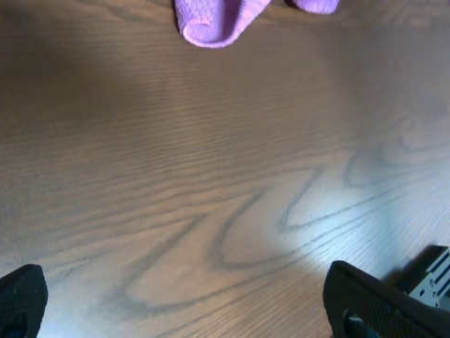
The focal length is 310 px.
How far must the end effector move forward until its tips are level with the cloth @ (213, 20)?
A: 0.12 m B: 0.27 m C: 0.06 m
B: 0.27 m
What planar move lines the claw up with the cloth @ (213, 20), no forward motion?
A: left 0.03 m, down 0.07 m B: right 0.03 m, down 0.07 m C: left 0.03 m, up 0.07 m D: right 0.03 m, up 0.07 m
D: right 0.03 m, up 0.07 m
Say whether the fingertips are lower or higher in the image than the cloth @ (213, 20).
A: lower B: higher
A: lower
